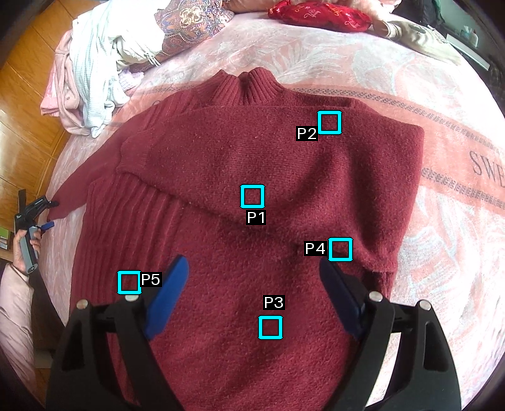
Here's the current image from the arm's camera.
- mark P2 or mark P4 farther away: mark P2
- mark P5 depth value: 195 mm
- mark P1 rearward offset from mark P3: 41 mm
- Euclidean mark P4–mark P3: 91 mm
